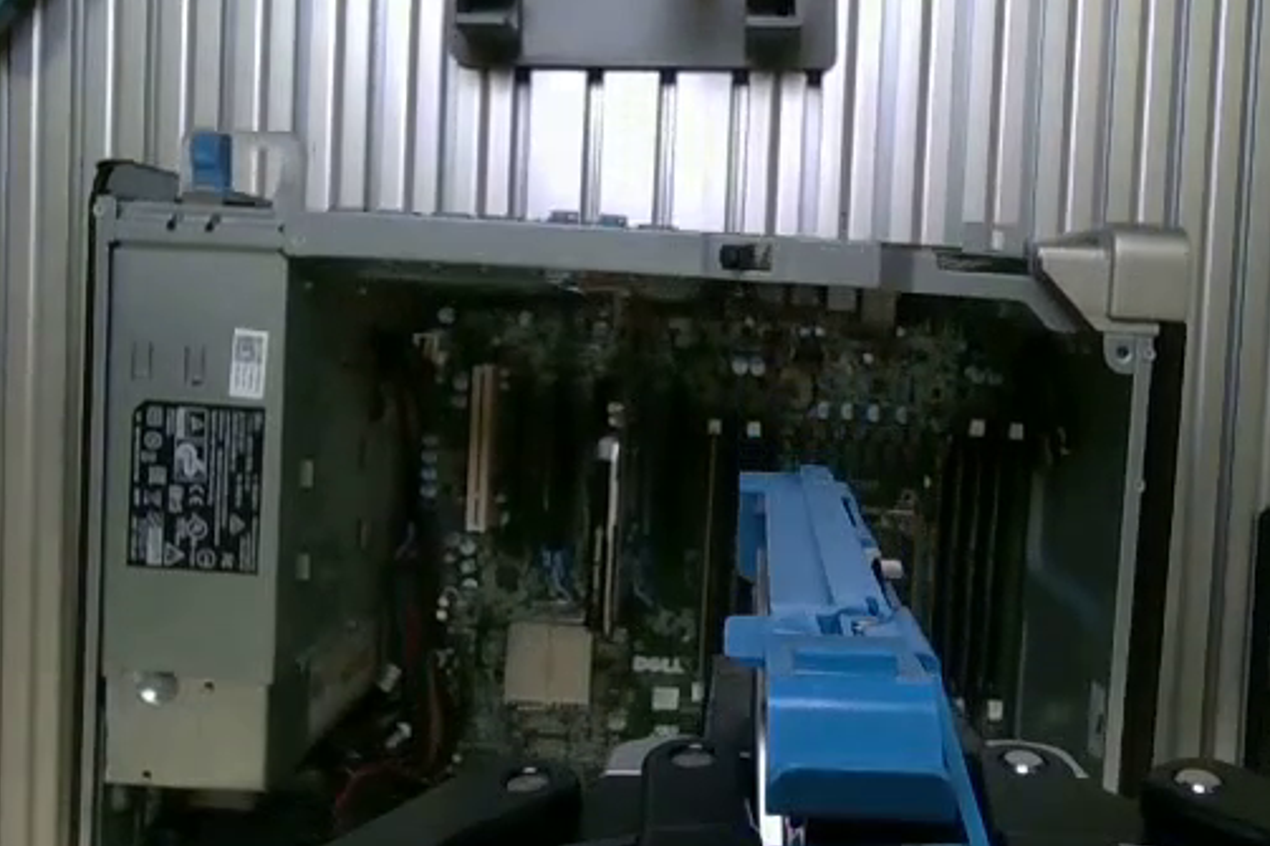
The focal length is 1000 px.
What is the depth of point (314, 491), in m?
0.413
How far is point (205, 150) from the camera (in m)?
0.374
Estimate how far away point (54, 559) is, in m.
0.546
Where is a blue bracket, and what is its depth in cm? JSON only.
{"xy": [867, 751], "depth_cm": 10.9}
